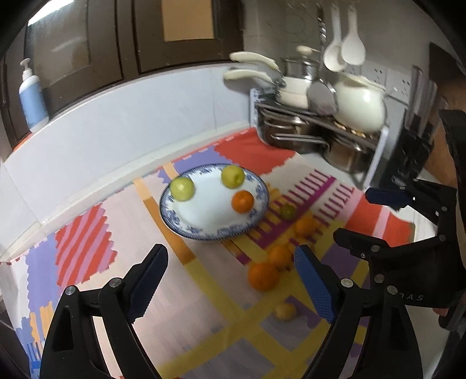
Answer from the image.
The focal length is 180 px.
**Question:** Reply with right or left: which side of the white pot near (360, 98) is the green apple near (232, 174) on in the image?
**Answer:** left

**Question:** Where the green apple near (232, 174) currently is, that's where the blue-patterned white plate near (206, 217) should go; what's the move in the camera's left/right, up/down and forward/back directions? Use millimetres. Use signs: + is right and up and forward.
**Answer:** [48, 84, 30]

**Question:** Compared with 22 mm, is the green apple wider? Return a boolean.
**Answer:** true

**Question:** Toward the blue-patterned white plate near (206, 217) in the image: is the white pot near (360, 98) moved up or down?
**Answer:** down

